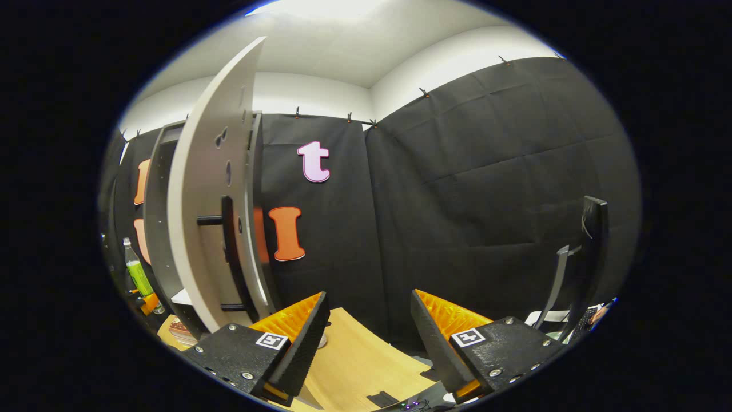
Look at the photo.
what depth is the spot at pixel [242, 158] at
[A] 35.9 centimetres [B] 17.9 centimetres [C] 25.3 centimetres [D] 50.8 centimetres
A
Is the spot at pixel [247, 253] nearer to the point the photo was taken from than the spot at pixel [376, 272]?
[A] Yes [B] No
A
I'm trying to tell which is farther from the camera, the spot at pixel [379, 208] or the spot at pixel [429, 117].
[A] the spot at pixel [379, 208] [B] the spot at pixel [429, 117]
A
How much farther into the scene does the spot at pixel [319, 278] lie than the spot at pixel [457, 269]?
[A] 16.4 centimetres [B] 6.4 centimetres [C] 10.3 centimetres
A
